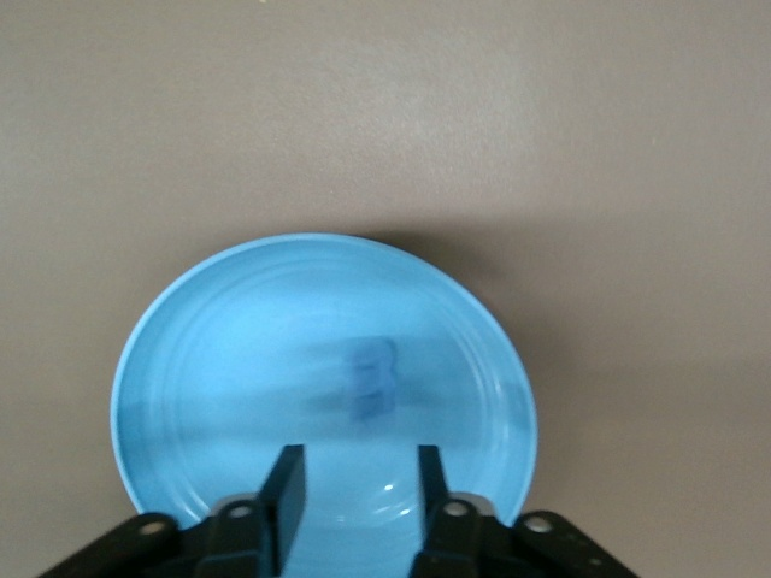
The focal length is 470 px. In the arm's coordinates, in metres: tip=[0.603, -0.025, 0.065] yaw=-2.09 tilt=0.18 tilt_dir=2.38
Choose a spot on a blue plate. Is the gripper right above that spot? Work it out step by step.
Blue plate: pixel (333, 343)
Spot straight below the gripper: (373, 388)
Error right in the picture ≈ -0.018 m
Error up in the picture ≈ 0.024 m
Picture right, in the arm's axes = (cos(yaw), sin(yaw)) = (cos(-2.09), sin(-2.09)) = (-0.496, -0.868)
Picture up, in the arm's axes = (-sin(yaw), cos(yaw)) = (0.868, -0.496)
Move = error right × picture right + error up × picture up = -0.018 × (-0.496, -0.868) + 0.024 × (0.868, -0.496) = (0.030, 0.004) m
New position = tip + move = (0.603, -0.025) + (0.030, 0.004) = (0.633, -0.021) m
Distance to move = √(0.030² + 0.004²) = 0.030 m
Lined up (within 0.02 m)? 0.030 ≥ 0.02, so no
